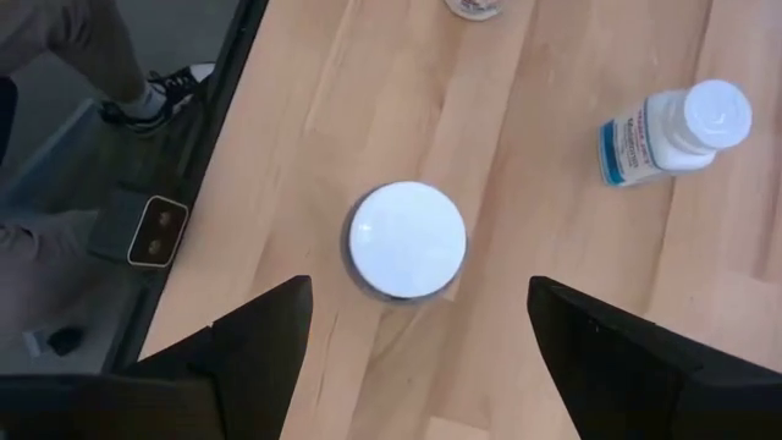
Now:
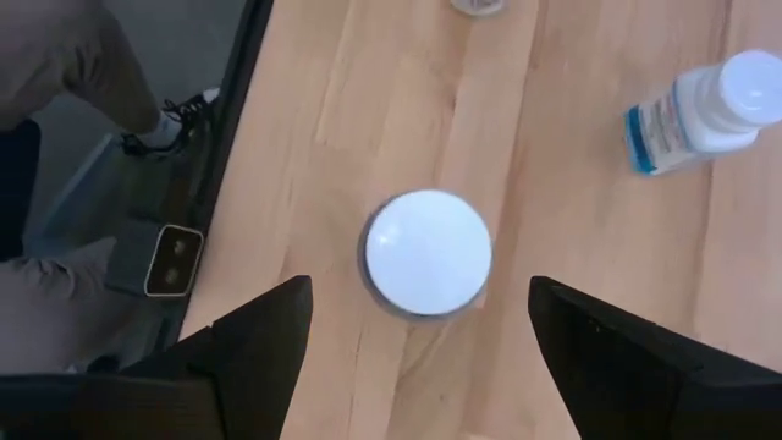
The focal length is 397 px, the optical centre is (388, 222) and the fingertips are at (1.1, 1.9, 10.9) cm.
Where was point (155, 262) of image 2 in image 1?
[140, 231]
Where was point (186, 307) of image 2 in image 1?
[166, 279]
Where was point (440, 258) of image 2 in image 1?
[419, 246]
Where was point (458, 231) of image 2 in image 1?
[437, 222]
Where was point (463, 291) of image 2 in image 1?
[439, 277]
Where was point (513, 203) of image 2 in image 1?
[491, 202]
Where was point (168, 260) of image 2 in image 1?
[152, 231]
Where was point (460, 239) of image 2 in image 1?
[438, 229]
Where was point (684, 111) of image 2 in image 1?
[652, 130]
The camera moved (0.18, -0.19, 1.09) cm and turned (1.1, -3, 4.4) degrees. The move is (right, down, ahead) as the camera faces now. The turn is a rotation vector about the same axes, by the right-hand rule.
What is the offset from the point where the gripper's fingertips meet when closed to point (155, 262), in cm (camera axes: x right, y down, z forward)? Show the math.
In image 1: (140, 231)
Lens distortion: small
With the camera's turn undone = (140, 231) rotated by (-1.1, 3, -4.4) degrees = (169, 256)
Parallax in x = 169 - 155 = 14 px
Pixels from centre = 169 - 388 = -219 px
Depth = (focal length * move right - pixels from centre * move ahead) / parallax = (397 * 0.18 - (-219) * 1.09) / 14 = (71.46 - (-238.71)) / 14 = 310.17 / 14 = 22.2 cm
Right of the camera = (x - centre x) * depth / focal length = (155 - 388) * 22.2 / 397 = -13.0 cm
Down from the camera = (y - centre y) * depth / focal length = (262 - 222) * 22.2 / 397 = 2.2 cm
Offset = (right, down, depth) - fingertips = (-13.0, 2.2, 22.2) - (1.1, 1.9, 10.9) = (-14.1, 0.3, 11.3) cm
Is that point where the fingertips would close? no
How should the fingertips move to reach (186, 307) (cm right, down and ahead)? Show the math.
In image 1: (166, 279)
Lens distortion: small
With the camera's turn undone = (166, 279) rotated by (-1.1, 3, -4.4) degrees = (197, 301)
Parallax in x = 197 - 186 = 11 px
Pixels from centre = 197 - 388 = -191 px
Depth = (focal length * move right - pixels from centre * move ahead) / parallax = (397 * 0.18 - (-191) * 1.09) / 11 = (71.46 - (-208.19)) / 11 = 279.65 / 11 = 25.4 cm
Right of the camera = (x - centre x) * depth / focal length = (186 - 388) * 25.4 / 397 = -12.9 cm
Down from the camera = (y - centre y) * depth / focal length = (307 - 222) * 25.4 / 397 = 5.4 cm
Offset = (right, down, depth) - fingertips = (-12.9, 5.4, 25.4) - (1.1, 1.9, 10.9) = (-14.0, 3.5, 14.5) cm
Is that point where the fingertips would close? no
